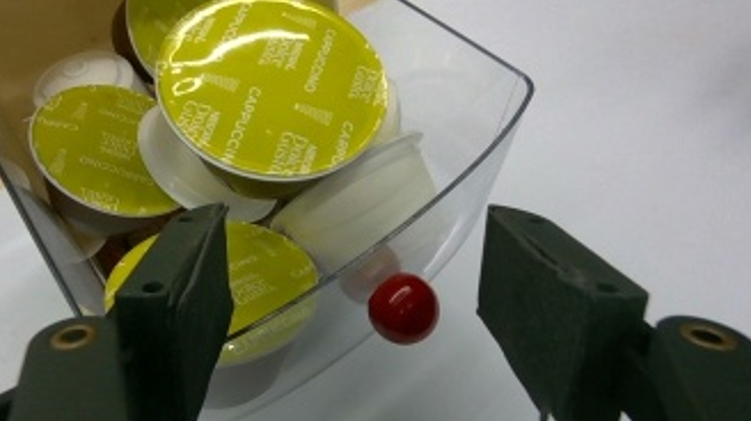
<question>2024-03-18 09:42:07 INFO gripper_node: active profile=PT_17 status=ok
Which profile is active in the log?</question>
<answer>PT_17</answer>
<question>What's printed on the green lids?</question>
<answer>They carry repeated pale lettering, including the word "CAPPUCCINO", along with small logos.</answer>
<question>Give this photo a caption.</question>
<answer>A gripper's dark jaws reach toward a clear drawer full of coffee capsules.</answer>
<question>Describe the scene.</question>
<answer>A transparent container with a shiny red ball-shaped knob on its front sits over a white surface. Inside are several capsules, some with yellow-green lids and others whitish. Two dark gripper jaws come in from the bottom of the view.</answer>
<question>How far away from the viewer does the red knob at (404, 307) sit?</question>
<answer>roughly 5 inches</answer>
